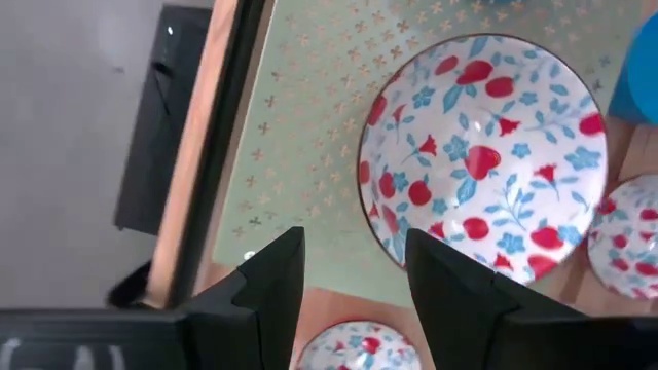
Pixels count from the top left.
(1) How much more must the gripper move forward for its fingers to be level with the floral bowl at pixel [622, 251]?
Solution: Roughly 21 cm.
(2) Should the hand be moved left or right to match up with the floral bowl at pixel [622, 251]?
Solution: Looks like right.
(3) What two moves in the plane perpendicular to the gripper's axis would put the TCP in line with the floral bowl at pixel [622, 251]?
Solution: You'd move 30 cm right and 13 cm down.
